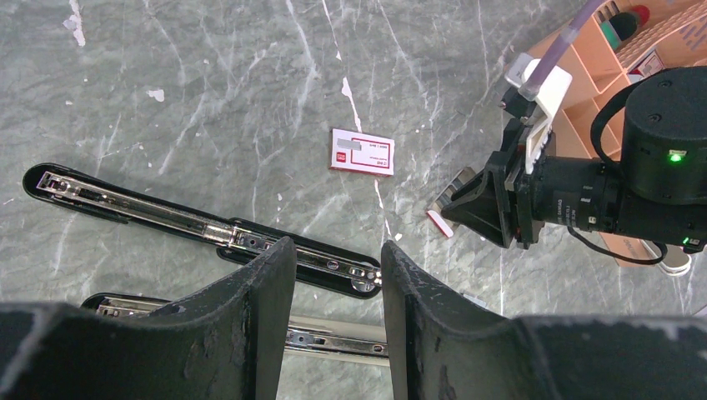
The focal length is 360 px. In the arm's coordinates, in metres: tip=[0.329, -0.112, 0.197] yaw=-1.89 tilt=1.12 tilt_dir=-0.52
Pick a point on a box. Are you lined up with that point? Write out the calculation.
Box: at (362, 152)
Going straight down, the gripper lands at: (265, 259)
Gap right in the image: about 0.088 m
Gap up in the image: about 0.108 m
Image right, in the arm's axes = (cos(yaw), sin(yaw)) = (cos(-1.89), sin(-1.89)) = (-0.314, -0.949)
Image up, in the arm's axes = (-sin(yaw), cos(yaw)) = (0.949, -0.314)
Move = gap right * image right + gap up * image up = 0.088 * (-0.314, -0.949) + 0.108 * (0.949, -0.314) = (0.075, -0.117) m
Goal = tip + move = (0.329, -0.112) + (0.075, -0.117) = (0.404, -0.229) m
Distance to move = sqrt(0.075^2 + (-0.117)^2) = 0.139 m
Lined up (within 0.02 m)? 0.139 >= 0.02, so no
